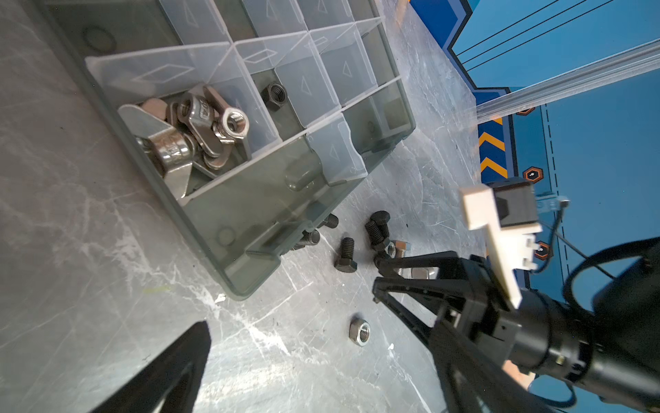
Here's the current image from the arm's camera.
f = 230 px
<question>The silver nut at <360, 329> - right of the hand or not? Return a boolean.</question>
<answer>True</answer>
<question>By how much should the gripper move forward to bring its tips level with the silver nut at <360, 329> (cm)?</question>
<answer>11.1 cm</answer>
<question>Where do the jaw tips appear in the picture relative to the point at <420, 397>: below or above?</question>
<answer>Above</answer>
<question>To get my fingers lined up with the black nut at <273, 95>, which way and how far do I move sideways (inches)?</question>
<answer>Left by 1.6 in</answer>
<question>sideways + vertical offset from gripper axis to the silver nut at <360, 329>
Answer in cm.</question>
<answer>Right by 4.6 cm, then down by 14.9 cm</answer>
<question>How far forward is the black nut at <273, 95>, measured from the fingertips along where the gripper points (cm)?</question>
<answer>17.4 cm</answer>
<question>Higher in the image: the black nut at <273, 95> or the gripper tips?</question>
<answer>The black nut at <273, 95></answer>
